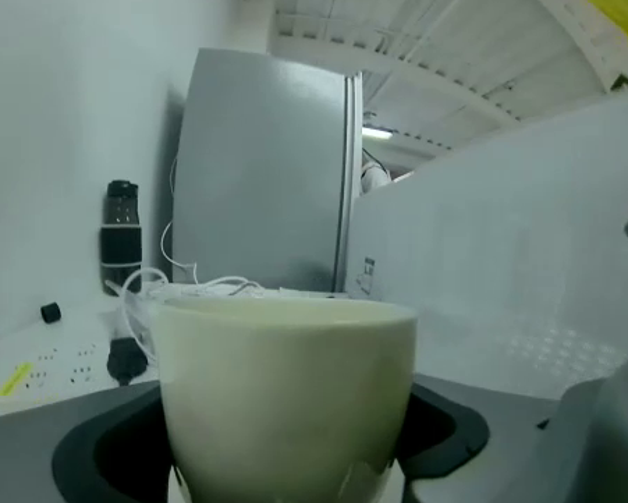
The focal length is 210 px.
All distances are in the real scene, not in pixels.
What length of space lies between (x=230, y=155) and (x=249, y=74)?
27.3 centimetres

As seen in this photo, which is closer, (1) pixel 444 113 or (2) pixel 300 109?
(2) pixel 300 109

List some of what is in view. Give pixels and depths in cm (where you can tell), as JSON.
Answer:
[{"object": "cup", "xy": [288, 414]}, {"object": "grey cabinet", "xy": [268, 170], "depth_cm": 57.2}]

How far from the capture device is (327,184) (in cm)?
63.5

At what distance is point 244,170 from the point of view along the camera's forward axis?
55.0cm

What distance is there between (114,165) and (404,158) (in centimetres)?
431.2

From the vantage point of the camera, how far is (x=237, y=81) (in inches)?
20.17

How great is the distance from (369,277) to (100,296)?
0.573 metres

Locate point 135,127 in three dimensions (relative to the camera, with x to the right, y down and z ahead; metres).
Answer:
(-0.450, -0.340, 0.399)

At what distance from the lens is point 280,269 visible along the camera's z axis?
609mm

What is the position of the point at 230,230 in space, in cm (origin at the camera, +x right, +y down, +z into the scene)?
(-22.9, -6.0, 55.2)

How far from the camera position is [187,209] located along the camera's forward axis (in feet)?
1.664

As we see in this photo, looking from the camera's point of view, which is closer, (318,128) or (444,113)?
(318,128)

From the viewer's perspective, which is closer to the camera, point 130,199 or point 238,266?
point 130,199

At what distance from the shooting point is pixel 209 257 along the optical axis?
53.7cm

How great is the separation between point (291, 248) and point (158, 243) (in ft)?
1.420

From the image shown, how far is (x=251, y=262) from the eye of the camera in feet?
1.897

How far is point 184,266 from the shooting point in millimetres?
511
